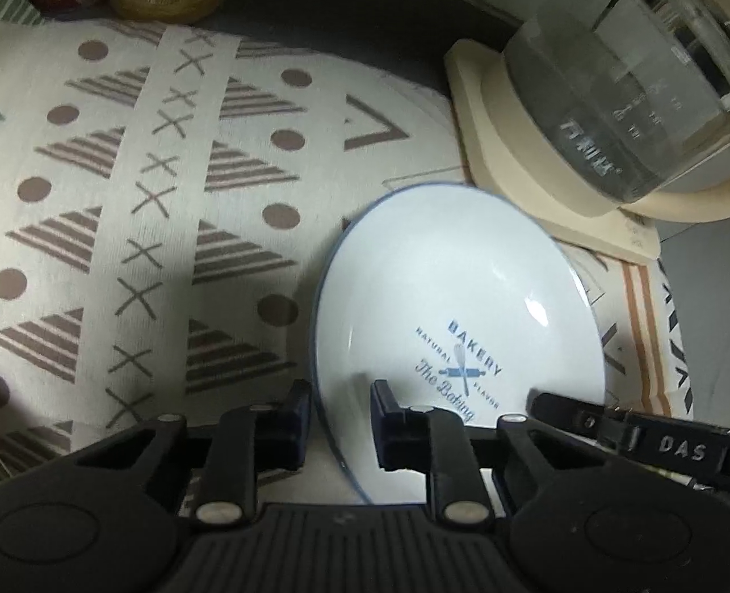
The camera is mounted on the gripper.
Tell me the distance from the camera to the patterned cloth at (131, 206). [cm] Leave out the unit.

16.6

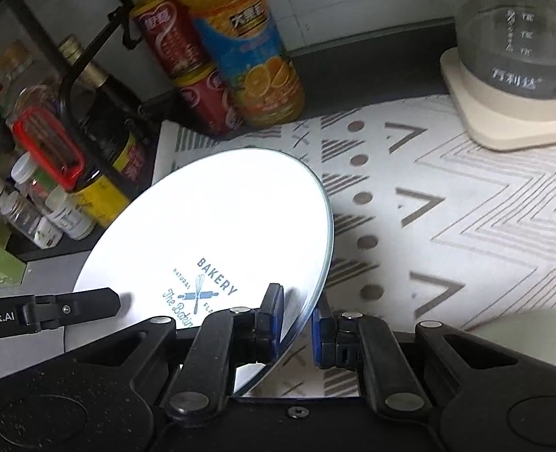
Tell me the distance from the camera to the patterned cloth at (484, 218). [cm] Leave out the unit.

27.1

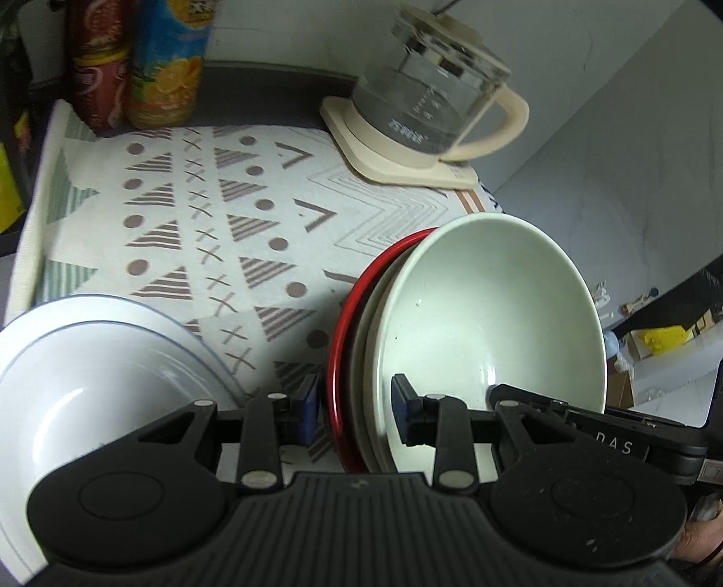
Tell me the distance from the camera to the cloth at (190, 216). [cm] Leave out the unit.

25.7

